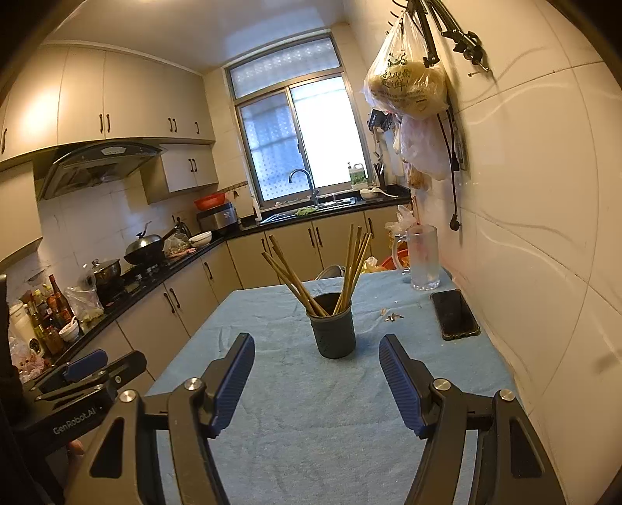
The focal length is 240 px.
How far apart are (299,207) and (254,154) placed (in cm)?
77.8

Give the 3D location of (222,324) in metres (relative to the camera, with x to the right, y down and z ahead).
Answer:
(-0.260, 0.142, 0.631)

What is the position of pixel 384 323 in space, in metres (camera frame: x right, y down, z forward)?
(0.149, 0.104, 0.490)

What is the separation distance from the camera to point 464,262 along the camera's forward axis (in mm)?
718

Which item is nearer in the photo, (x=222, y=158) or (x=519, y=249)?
(x=519, y=249)

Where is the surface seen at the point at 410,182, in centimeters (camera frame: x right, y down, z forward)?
(48.9, -47.3, 109.6)

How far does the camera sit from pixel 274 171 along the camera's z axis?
7.281 ft

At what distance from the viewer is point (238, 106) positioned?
76.03 inches

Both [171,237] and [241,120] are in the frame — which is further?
[241,120]

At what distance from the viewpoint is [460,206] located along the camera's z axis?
0.668m

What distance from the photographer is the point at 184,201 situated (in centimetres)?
202.2

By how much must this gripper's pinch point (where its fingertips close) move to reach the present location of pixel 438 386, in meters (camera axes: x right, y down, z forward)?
(0.044, 0.005, -0.057)

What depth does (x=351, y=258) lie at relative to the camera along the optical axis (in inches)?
15.04

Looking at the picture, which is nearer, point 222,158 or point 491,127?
point 491,127

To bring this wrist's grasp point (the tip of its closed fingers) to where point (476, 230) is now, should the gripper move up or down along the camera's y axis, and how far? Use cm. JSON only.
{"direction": "up", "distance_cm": 16.5}

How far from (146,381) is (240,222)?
1.702 meters

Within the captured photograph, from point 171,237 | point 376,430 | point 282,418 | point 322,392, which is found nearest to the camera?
point 376,430

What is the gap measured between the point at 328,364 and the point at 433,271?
35.0cm

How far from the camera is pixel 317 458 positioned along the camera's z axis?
24.7cm

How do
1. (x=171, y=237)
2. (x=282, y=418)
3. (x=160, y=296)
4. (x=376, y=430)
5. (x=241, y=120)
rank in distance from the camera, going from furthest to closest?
(x=241, y=120) > (x=171, y=237) > (x=160, y=296) > (x=282, y=418) > (x=376, y=430)

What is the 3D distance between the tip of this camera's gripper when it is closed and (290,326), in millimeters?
441

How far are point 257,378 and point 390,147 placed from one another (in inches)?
69.61

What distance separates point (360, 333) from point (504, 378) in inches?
11.88

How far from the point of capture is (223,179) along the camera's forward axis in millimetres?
2175

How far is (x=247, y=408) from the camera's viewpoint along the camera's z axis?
1.142 ft

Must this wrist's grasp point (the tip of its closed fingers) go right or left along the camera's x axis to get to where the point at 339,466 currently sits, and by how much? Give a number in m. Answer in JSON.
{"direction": "right", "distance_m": 0.029}

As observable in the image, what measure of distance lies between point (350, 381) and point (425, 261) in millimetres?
342
